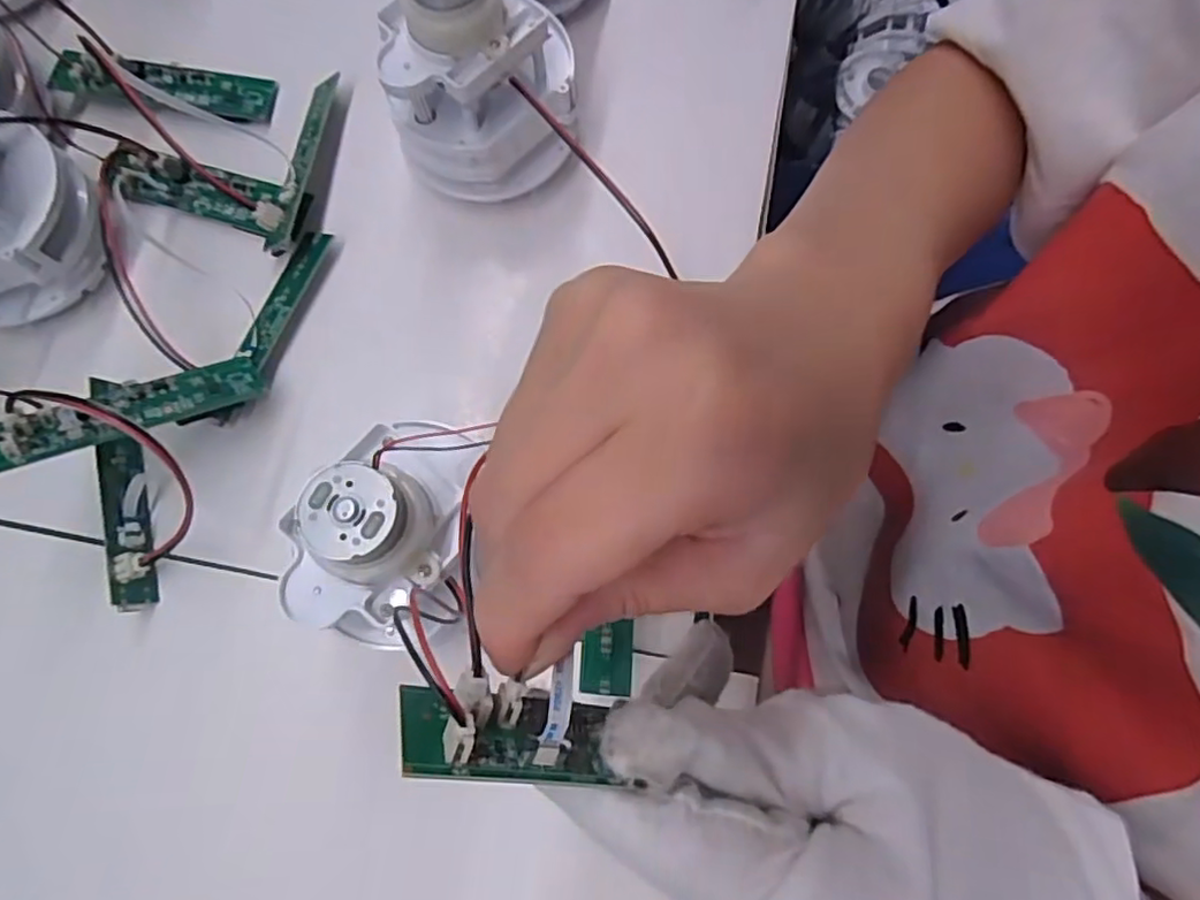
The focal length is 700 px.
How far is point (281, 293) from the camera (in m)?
0.27
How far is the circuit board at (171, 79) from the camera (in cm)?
28.9
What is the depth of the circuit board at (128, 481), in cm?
24.6
